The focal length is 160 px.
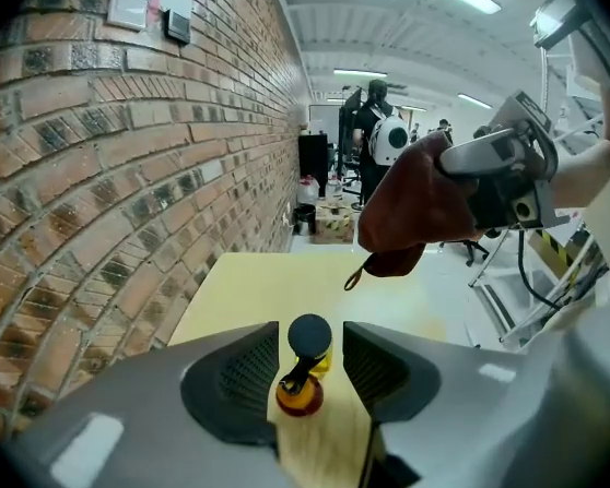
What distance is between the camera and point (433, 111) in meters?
2.806

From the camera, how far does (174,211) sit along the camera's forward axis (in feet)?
1.081

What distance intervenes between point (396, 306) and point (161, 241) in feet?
1.782

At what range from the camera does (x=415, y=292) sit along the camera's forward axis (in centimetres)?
35.7

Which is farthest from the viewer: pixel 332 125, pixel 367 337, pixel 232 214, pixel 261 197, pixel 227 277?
pixel 332 125

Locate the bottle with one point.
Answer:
(300, 395)

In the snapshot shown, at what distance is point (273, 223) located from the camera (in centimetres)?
114.7

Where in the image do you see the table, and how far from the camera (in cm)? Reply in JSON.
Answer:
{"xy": [242, 288], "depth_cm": 41.0}

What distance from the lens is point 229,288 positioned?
41.1 cm

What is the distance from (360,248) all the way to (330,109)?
2.829 m

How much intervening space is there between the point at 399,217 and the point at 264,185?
0.925 metres

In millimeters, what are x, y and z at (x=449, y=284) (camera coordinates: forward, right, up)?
(1188, 1314, -369)

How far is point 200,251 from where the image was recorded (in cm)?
42.9

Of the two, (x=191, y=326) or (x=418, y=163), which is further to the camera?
(x=191, y=326)

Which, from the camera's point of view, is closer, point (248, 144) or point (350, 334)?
point (350, 334)

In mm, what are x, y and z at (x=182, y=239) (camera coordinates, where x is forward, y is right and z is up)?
(359, -307, 11)

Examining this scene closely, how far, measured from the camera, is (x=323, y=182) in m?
2.377

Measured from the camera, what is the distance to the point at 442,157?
0.107 m

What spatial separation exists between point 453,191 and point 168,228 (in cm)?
48.0
